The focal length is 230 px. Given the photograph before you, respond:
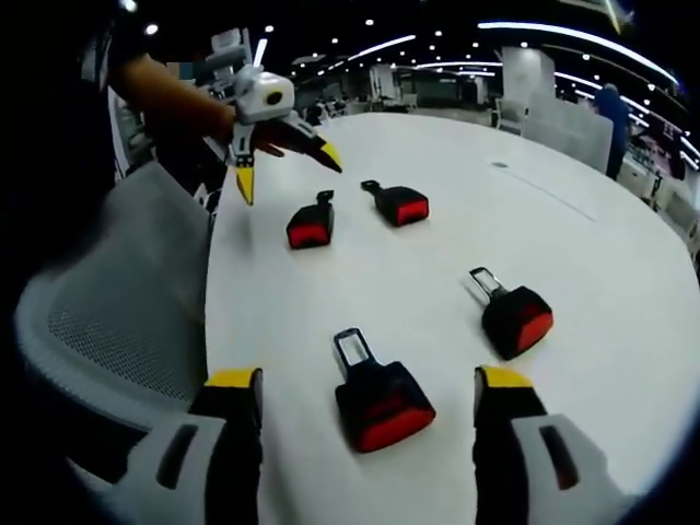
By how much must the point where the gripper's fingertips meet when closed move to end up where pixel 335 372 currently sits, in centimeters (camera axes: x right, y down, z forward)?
(-2.0, 1.3, 2.7)

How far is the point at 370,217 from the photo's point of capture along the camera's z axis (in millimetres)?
299

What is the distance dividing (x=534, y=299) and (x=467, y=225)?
149 millimetres

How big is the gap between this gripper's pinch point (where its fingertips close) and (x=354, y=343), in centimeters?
4.4

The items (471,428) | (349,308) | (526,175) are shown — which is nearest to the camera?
(471,428)

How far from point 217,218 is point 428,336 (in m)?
0.424

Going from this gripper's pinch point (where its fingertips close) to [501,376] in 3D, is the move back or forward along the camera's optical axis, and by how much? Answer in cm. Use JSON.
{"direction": "back", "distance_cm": 5.7}

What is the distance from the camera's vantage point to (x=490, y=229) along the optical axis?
25.2 cm

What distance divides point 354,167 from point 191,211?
0.341 metres

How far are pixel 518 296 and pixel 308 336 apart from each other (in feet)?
0.548

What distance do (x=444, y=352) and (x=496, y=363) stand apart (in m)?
0.042

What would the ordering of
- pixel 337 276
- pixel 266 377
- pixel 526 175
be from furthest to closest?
pixel 526 175 → pixel 337 276 → pixel 266 377

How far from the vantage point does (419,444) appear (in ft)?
0.352

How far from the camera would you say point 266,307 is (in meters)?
0.205

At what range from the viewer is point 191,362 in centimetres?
17.5

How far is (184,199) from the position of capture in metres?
0.326

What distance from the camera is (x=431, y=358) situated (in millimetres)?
151

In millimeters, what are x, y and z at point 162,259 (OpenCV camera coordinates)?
(-247, -11, 214)

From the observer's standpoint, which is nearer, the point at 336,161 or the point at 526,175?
the point at 336,161

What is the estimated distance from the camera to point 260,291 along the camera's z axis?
222mm

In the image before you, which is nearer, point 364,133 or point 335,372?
point 335,372

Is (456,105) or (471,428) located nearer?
(471,428)

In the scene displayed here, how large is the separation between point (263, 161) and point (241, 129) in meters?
0.501

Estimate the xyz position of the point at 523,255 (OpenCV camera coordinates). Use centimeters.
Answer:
(18.6, -1.4, 21.1)

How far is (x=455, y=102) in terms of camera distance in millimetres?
4460

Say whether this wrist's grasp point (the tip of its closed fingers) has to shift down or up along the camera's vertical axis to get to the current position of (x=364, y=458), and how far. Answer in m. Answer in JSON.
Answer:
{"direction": "down", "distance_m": 0.054}

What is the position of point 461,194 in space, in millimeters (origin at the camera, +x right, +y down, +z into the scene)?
(163, -117, 326)
